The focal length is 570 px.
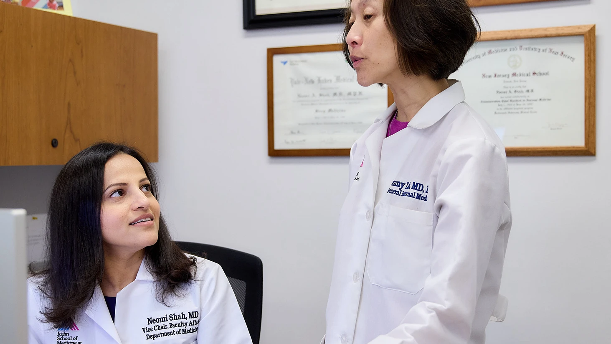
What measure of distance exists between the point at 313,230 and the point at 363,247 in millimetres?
996

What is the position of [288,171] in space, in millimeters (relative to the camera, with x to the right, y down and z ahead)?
(-70, -1, 2301)

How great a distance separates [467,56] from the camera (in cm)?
206

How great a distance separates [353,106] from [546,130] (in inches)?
26.8

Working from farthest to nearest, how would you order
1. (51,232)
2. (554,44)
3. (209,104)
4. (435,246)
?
(209,104), (554,44), (51,232), (435,246)

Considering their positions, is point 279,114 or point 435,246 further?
point 279,114

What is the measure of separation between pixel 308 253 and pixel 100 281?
1.02m

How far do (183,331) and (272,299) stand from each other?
0.99 metres

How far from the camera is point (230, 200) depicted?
2.38 m

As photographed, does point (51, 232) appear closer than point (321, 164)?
Yes

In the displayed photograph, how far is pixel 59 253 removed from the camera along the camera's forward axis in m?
1.37

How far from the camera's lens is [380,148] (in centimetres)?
135

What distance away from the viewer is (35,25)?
6.19 ft

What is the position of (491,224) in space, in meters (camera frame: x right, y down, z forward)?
(0.35, 0.10, 1.09)

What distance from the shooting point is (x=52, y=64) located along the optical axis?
1951 mm

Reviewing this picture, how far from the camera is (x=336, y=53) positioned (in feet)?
7.27

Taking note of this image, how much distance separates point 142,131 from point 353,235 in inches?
53.0

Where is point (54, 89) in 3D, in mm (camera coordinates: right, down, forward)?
(-889, -293, 1958)

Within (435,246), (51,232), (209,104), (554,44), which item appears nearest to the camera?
(435,246)

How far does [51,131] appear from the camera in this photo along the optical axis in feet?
6.42

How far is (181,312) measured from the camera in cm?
137

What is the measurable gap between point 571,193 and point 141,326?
57.3 inches

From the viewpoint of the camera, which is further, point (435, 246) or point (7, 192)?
point (7, 192)
